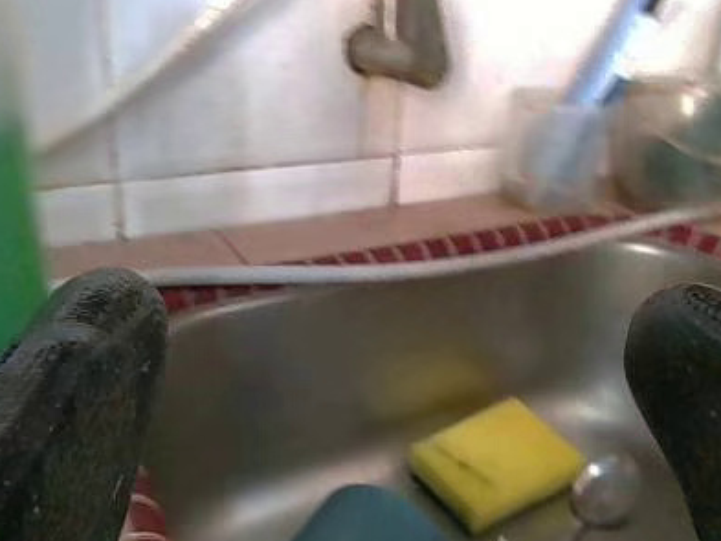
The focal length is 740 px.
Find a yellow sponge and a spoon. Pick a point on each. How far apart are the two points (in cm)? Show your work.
Yellow sponge: pixel (498, 461), depth ≈ 46.7 cm
Spoon: pixel (604, 494), depth ≈ 47.4 cm
Offset across the image ≈ 7.4 cm
Depth offset = 47.4 − 46.7 = 0.7 cm
Distance = √(offset across the image² + depth offset²) = √(7.4² + 0.7²) = 7.4 cm
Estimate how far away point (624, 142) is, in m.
0.517
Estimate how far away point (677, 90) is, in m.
0.491
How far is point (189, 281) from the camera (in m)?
0.385
